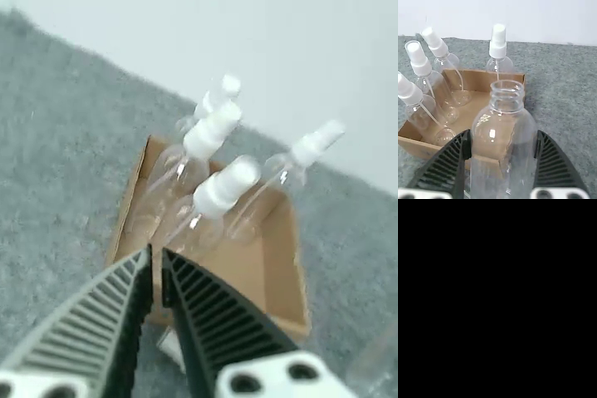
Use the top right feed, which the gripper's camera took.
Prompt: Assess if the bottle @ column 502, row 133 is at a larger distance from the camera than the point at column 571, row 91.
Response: no

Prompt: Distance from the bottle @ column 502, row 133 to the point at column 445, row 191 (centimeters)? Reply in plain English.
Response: Straight-line distance, the point at column 445, row 191 to the bottle @ column 502, row 133: 4.9 centimeters.

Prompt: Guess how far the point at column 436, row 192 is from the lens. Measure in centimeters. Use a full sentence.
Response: The distance between the lens and the point at column 436, row 192 is 7.6 centimeters.

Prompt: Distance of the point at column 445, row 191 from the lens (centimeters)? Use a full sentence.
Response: Relative to the camera, the point at column 445, row 191 sits at a depth of 8.0 centimeters.

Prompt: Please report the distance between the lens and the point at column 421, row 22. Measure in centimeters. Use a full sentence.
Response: From the lens, the point at column 421, row 22 is about 51.9 centimeters away.

